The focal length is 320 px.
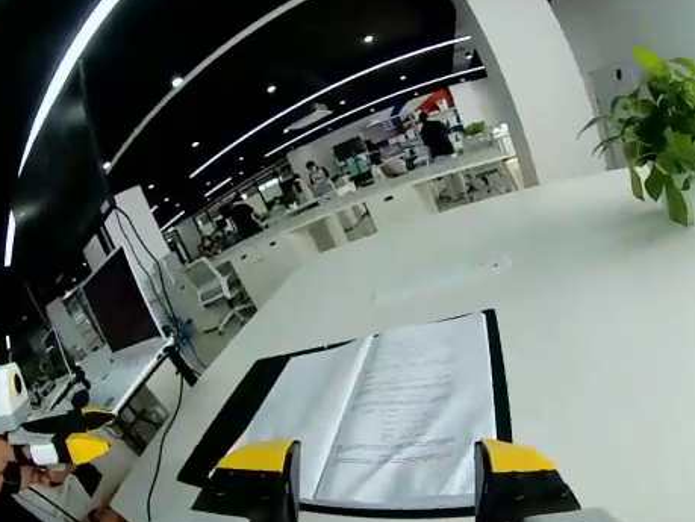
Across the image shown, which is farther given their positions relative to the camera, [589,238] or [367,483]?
[589,238]

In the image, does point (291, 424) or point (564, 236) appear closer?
point (291, 424)

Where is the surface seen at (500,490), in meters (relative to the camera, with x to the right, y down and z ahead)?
(0.039, 0.059, 0.060)

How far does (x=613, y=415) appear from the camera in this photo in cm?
19.4

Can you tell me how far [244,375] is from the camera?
61.6 centimetres

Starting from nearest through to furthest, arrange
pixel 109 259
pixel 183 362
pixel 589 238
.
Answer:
pixel 589 238, pixel 109 259, pixel 183 362

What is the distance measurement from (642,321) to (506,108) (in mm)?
2861

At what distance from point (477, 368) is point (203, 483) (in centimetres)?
42.0

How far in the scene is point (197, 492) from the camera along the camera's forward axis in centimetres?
33.2

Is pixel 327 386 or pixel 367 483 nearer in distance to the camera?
pixel 367 483

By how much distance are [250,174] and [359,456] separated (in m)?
6.335

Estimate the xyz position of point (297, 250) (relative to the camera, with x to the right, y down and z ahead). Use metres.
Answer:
(-0.453, -0.102, 2.888)

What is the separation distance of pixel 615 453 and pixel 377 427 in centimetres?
25.5

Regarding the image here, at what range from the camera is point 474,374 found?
336 mm

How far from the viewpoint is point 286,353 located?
628 mm

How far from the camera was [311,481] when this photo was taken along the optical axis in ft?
0.925

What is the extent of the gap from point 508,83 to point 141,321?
2.856m

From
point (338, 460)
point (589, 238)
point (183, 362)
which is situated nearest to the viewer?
point (338, 460)

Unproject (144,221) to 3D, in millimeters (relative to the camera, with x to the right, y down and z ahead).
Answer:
(-3062, -694, 4114)

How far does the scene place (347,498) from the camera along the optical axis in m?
0.244

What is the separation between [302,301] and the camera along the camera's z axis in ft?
2.888

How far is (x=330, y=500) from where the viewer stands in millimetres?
250

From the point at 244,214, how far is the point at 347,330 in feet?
15.685
